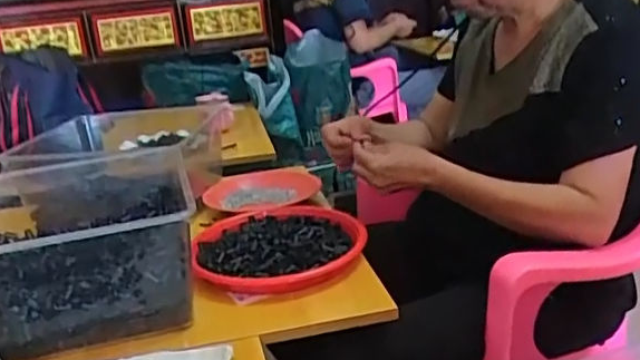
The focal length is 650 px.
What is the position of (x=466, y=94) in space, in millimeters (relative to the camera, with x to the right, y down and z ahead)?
(239, -140, 1063)

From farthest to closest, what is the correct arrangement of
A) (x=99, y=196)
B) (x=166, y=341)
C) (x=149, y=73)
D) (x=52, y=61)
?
1. (x=149, y=73)
2. (x=52, y=61)
3. (x=99, y=196)
4. (x=166, y=341)

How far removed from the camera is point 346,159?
39.27 inches

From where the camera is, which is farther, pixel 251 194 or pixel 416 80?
pixel 416 80

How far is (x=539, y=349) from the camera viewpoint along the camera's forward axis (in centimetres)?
90.0

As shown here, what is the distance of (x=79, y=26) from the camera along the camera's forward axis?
6.528 ft

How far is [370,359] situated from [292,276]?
136 millimetres

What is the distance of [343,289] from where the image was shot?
0.799m

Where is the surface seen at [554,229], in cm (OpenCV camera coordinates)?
(31.3, 6.5, 87.0)

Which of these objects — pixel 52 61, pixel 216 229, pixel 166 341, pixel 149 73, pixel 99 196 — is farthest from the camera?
pixel 149 73

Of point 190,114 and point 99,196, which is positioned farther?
point 190,114

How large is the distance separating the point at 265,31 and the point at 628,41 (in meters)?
1.631

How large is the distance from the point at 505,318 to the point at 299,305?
0.833 ft

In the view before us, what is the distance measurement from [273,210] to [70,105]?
62.7 cm

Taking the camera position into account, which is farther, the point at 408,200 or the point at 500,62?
the point at 408,200

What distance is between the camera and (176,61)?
2.266m

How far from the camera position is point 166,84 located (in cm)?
223.4

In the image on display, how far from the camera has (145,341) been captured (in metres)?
0.711

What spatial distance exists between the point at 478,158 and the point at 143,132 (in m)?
0.825

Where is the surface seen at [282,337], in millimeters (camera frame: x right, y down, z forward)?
(-41, 173, 716)

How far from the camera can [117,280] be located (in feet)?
2.351

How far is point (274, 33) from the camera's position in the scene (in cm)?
228.9

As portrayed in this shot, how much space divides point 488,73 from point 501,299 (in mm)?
387
